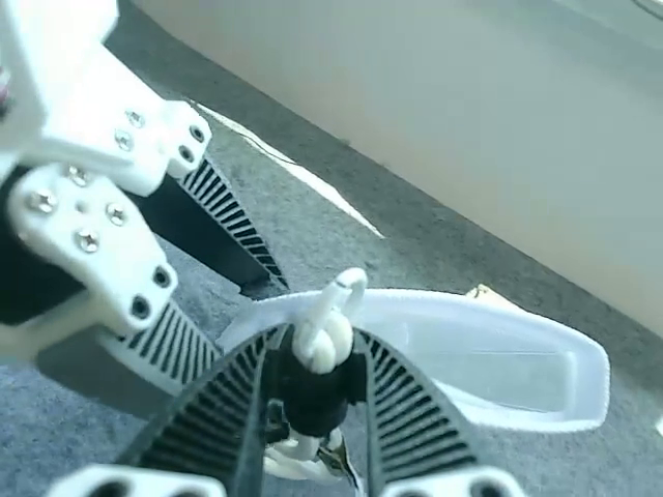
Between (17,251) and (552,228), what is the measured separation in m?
0.51

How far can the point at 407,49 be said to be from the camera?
526mm

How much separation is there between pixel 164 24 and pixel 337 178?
15.19 inches

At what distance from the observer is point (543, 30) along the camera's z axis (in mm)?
441

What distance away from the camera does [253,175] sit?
48.2cm

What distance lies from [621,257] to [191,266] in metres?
0.42

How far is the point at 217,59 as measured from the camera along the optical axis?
0.66 m

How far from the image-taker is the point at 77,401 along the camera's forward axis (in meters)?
0.27

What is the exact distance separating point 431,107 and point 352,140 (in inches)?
4.41

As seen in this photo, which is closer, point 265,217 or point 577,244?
point 265,217

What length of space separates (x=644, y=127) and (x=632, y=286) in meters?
0.17

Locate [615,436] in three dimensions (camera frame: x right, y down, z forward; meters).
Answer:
(0.221, 0.152, 0.379)

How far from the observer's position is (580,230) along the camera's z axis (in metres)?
0.50

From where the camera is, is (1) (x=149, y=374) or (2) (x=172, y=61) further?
(2) (x=172, y=61)

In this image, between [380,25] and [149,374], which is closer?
[149,374]

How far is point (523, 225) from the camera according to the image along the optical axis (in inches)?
20.91

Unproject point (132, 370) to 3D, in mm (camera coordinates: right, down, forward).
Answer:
(-49, 28, 108)

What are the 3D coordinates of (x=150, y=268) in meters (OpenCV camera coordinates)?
(-0.047, 0.005, 0.114)

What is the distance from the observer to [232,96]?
585 mm

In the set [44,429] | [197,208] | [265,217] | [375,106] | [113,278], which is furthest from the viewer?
[375,106]

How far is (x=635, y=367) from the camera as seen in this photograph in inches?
17.67

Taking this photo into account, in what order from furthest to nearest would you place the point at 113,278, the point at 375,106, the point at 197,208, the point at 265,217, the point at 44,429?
the point at 375,106 > the point at 265,217 > the point at 44,429 > the point at 197,208 > the point at 113,278
